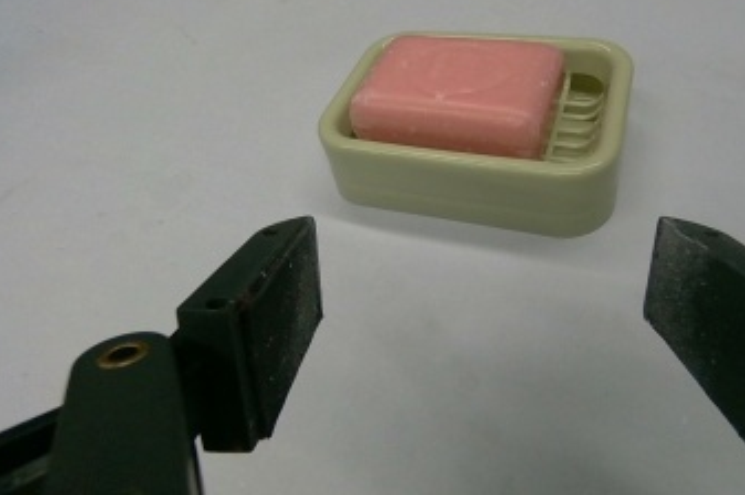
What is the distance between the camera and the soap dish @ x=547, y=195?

0.174 m

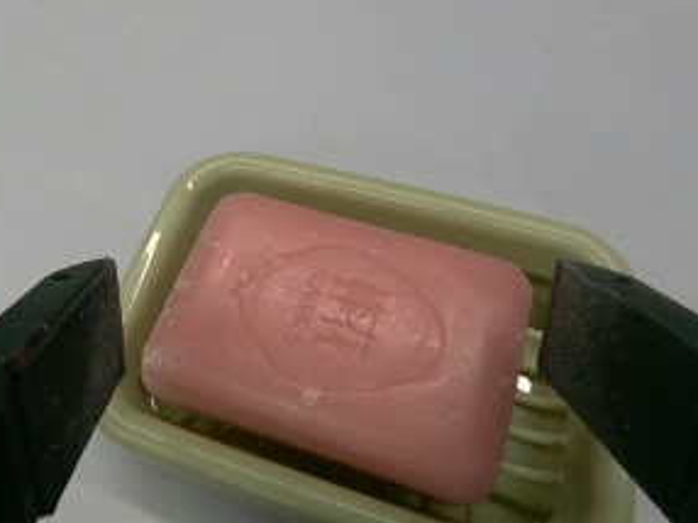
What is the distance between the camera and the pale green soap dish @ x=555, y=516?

0.109 m

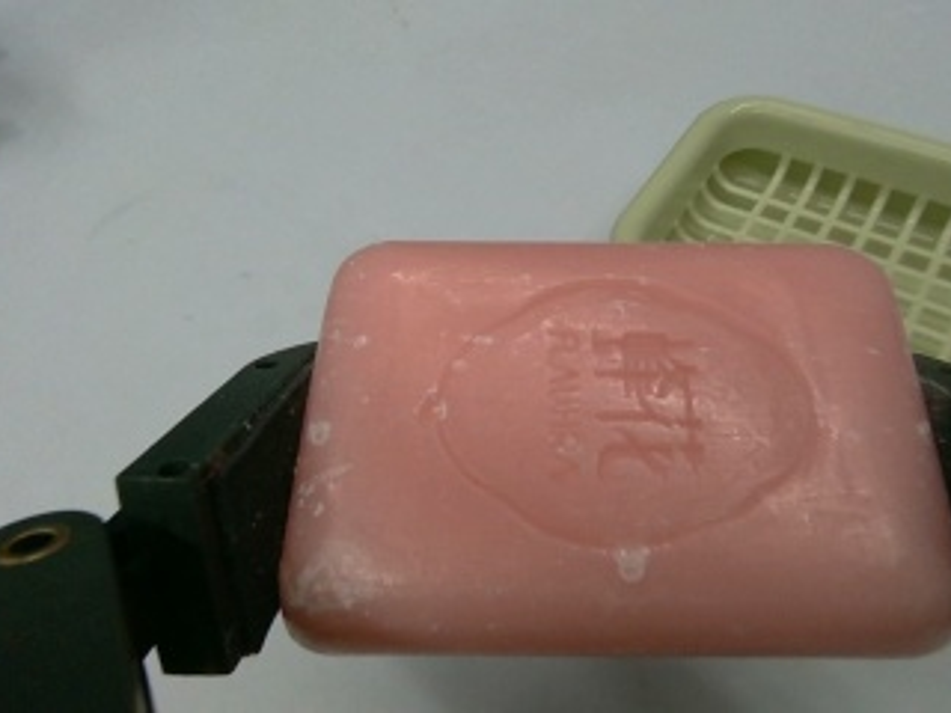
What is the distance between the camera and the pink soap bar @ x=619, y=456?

0.071 m

